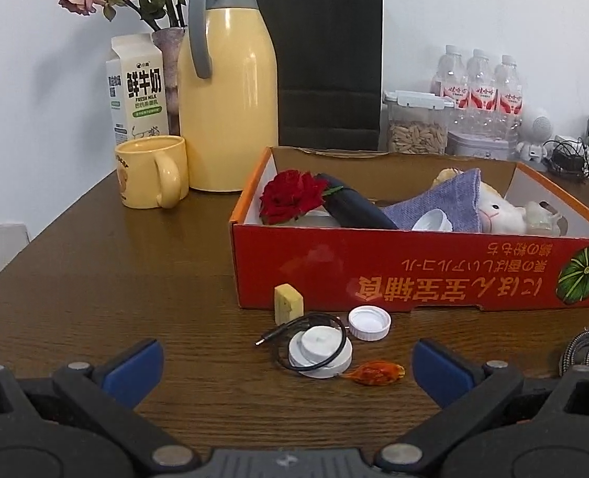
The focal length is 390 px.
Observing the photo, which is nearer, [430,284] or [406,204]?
[430,284]

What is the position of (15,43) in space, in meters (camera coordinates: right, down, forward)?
(-0.618, -0.441, 0.625)

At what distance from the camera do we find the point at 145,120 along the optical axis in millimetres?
558

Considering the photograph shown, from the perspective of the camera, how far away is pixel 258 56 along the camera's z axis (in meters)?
0.468

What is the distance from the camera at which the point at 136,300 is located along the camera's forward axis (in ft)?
0.993

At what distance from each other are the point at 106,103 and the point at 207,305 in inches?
24.08

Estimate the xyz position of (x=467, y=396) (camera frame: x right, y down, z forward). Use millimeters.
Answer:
(39, 36, 78)

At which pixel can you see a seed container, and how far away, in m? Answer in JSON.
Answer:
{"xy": [417, 129], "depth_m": 0.609}

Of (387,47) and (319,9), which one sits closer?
(319,9)

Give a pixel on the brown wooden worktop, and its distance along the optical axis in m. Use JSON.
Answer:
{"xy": [166, 262], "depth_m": 0.357}

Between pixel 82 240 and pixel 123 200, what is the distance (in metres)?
0.104

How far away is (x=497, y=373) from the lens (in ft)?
0.290

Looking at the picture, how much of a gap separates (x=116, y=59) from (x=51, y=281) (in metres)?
0.363

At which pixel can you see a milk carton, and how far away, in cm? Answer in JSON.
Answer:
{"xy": [137, 90], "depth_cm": 53.1}

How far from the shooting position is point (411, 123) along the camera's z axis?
1.995 ft

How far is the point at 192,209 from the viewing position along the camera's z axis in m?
0.474

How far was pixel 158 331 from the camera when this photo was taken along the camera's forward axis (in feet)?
0.880

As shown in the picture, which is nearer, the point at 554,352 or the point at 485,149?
the point at 554,352

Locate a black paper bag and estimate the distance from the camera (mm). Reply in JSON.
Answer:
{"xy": [325, 58], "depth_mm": 582}

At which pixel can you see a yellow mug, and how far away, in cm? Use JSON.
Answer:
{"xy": [150, 172], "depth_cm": 45.3}

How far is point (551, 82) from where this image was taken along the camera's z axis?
67.8 cm

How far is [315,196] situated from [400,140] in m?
0.363
